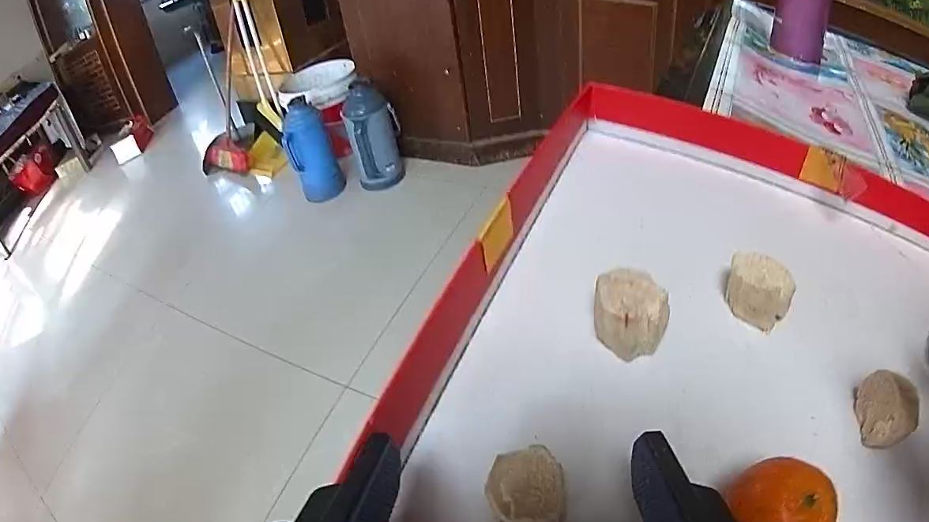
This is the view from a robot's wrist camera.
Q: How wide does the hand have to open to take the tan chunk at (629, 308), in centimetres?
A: 2.5
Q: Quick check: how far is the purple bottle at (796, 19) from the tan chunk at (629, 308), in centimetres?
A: 46.6
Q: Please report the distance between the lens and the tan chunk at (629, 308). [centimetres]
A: 15.4
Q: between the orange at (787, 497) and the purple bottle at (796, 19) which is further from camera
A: purple bottle
